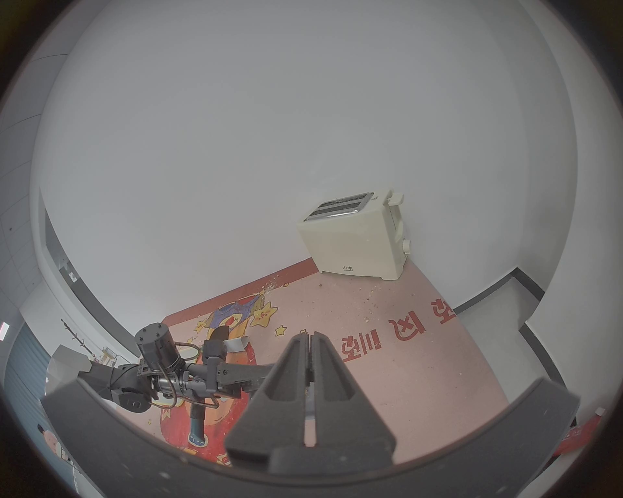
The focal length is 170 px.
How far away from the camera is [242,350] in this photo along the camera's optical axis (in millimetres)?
352

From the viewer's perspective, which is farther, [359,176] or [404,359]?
[359,176]

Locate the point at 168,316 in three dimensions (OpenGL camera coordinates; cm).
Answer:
(-81.5, -38.3, -73.9)

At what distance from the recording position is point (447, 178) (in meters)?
0.43

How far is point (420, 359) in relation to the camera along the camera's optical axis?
193mm

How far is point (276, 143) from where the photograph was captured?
403 millimetres

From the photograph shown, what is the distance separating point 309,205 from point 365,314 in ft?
1.09

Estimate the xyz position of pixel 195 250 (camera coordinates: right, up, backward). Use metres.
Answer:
(-0.431, -0.003, -0.555)

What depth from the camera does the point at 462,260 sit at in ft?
1.90

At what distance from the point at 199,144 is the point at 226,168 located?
117 mm

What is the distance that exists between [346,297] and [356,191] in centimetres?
29.8

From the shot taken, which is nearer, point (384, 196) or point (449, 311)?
point (449, 311)

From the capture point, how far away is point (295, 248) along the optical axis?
1.818 ft

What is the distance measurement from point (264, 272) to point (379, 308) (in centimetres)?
42.8

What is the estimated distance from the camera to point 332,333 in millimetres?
305

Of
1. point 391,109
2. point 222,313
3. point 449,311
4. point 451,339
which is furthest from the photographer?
point 222,313

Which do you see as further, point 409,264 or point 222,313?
point 222,313

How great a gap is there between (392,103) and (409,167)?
18.9 centimetres

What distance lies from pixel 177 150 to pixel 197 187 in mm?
136

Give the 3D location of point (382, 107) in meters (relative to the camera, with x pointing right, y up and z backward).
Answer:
(0.192, 0.382, -0.350)

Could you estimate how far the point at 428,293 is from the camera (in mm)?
271

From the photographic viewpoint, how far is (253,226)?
51.6cm

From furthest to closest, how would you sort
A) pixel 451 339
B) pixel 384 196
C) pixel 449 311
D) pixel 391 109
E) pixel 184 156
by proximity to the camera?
pixel 184 156
pixel 391 109
pixel 384 196
pixel 449 311
pixel 451 339
